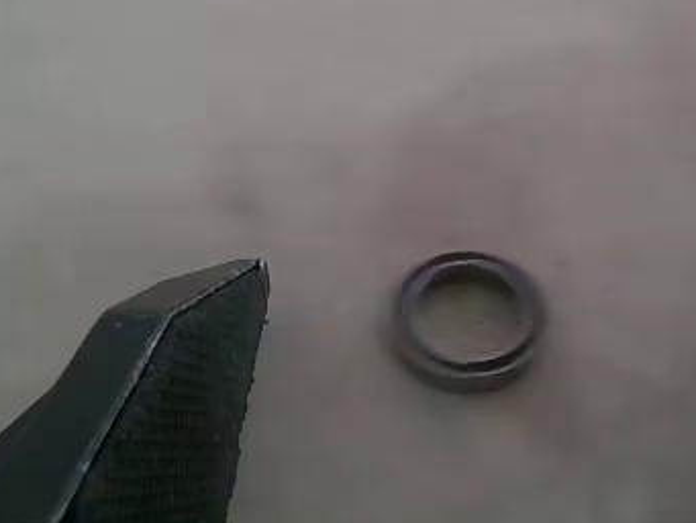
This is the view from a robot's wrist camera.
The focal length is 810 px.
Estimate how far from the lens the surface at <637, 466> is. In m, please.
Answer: It's roughly 0.094 m from the lens.
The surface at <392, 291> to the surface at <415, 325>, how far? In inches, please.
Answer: Roughly 0.3 in in a straight line.
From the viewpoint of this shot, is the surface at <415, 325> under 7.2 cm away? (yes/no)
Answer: No
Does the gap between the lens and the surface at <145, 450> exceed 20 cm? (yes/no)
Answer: No
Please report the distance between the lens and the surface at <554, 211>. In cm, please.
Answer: 11.6 cm.
